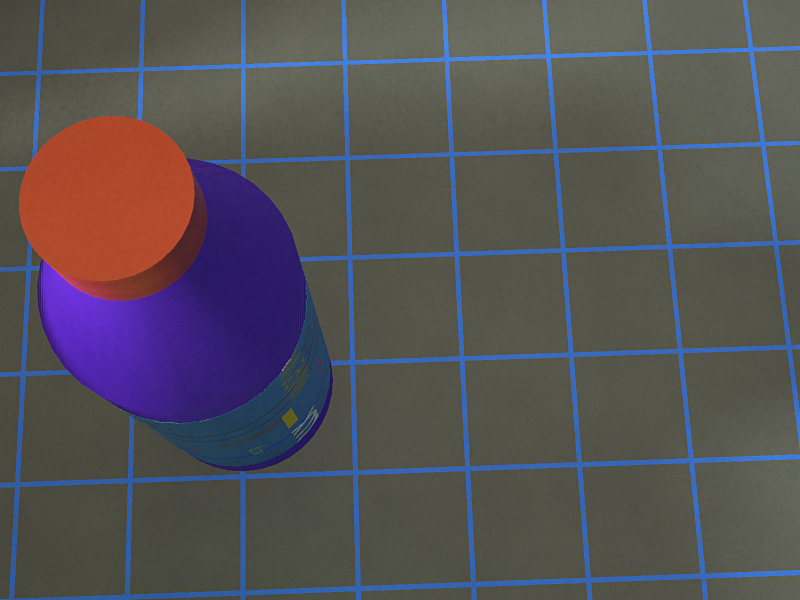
The distance from the camera to the bottle at (175, 293) is 20.7 cm.
The camera depth at the spot at (106, 379) is 22.7 cm.
The camera is separated from the spot at (791, 554) by 34.3 cm.
In camera coordinates, the spot at (198, 469) has a depth of 35.0 cm.
In this photo, of the spot at (176, 475) and the spot at (160, 341), the one closer to the camera is the spot at (160, 341).
The distance between the camera and the spot at (107, 324) comes out to 21.1 cm.
The camera depth at the spot at (449, 237) is 36.9 cm.
Measured point to point, the spot at (176, 475) and the spot at (791, 554) are 19.3 cm apart.
